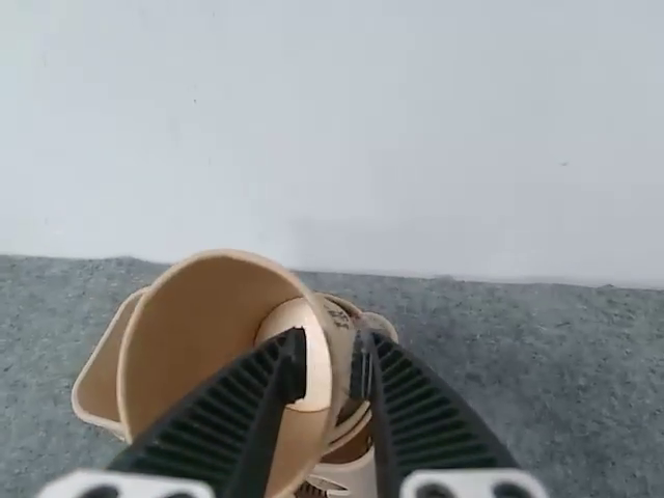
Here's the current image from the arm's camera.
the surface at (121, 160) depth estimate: 37.6 cm.
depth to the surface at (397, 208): 37.2 cm.
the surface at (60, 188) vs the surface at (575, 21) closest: The surface at (575, 21).
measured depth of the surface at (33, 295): 45.8 cm.
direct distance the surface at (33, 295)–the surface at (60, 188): 12.2 cm.
